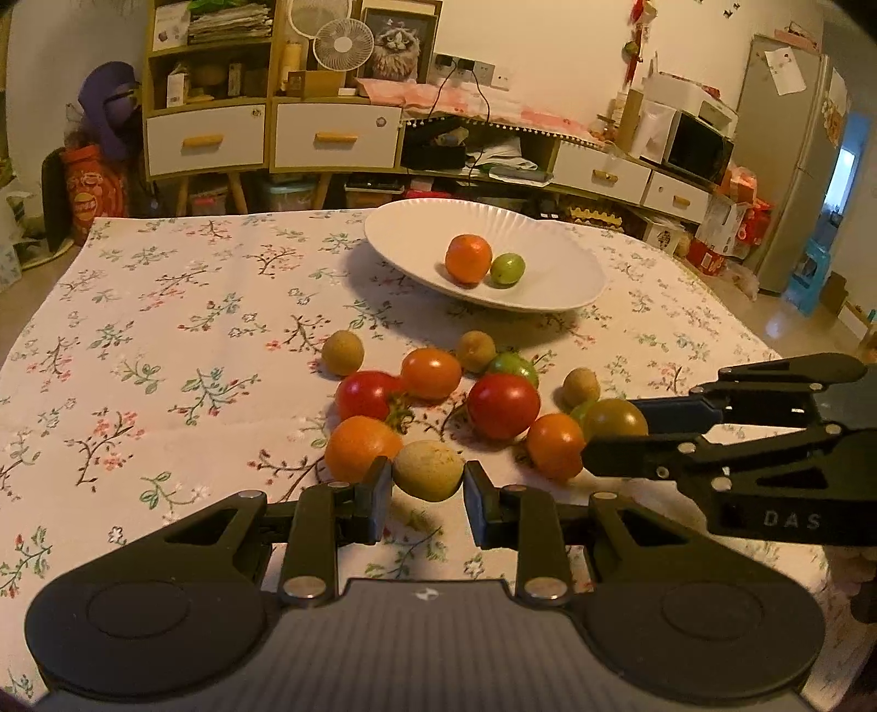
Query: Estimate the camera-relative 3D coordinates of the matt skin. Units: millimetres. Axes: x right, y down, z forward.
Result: (1, 35, 144)
